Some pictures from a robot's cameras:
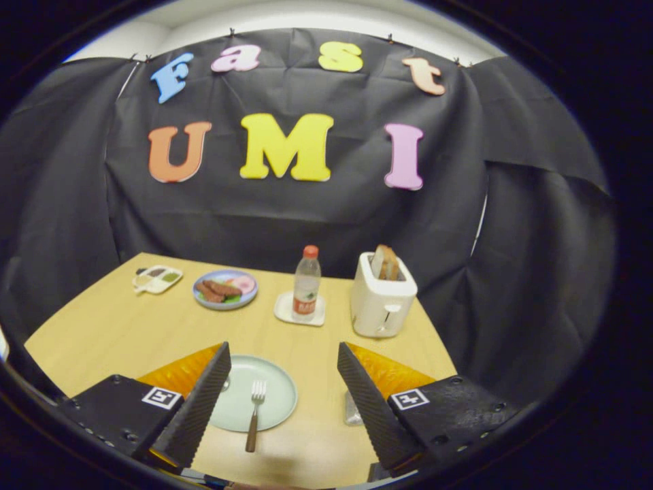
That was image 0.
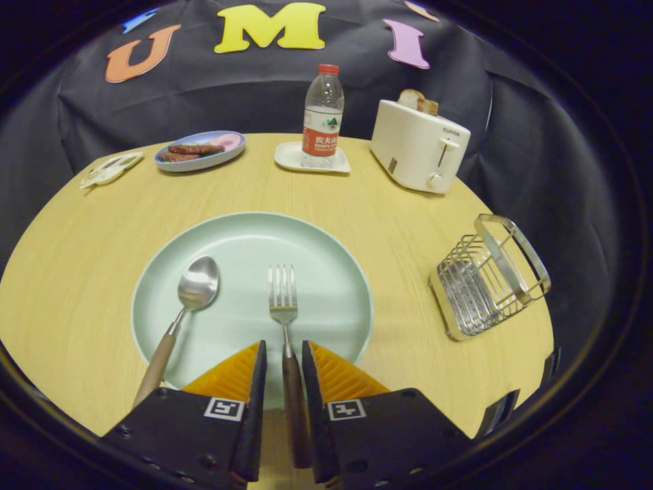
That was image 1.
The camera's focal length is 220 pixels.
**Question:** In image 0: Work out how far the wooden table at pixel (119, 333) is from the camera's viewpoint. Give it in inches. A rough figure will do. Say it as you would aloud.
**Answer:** Twelve inches.

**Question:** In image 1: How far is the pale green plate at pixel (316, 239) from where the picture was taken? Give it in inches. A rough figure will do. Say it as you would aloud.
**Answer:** Nine inches.

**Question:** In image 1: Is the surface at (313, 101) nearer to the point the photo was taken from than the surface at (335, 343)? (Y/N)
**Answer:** N.

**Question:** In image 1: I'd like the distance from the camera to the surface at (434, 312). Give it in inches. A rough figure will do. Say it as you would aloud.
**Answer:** Eight inches.

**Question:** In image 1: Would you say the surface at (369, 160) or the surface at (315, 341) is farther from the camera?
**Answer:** The surface at (369, 160).

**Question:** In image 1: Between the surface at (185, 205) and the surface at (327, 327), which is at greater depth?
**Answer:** The surface at (185, 205).

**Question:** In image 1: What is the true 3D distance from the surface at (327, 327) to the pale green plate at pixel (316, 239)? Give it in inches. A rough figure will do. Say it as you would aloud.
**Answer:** Four inches.

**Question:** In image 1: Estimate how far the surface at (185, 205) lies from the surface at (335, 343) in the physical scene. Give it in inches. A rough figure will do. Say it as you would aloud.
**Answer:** Eleven inches.

